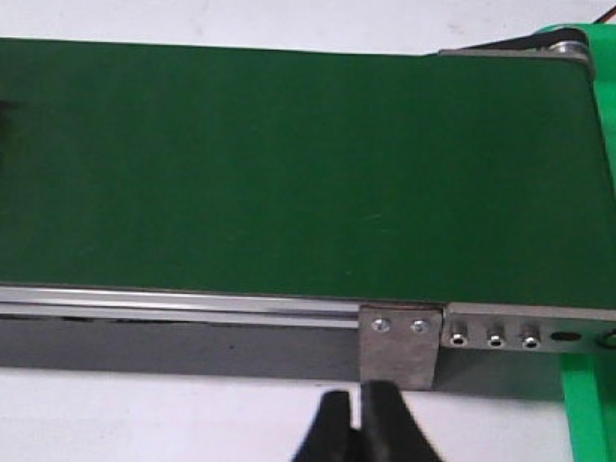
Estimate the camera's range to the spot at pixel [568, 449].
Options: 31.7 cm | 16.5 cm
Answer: 31.7 cm
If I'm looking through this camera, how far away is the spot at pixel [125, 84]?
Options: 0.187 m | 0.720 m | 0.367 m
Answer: 0.367 m
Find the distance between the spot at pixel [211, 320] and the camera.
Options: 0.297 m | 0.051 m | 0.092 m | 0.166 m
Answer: 0.297 m
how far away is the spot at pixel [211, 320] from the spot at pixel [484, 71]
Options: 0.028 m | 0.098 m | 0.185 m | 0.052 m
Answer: 0.185 m
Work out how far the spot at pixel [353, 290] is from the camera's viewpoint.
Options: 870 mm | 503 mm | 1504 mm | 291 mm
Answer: 291 mm
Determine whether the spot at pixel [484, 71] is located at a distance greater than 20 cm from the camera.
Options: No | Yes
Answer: Yes
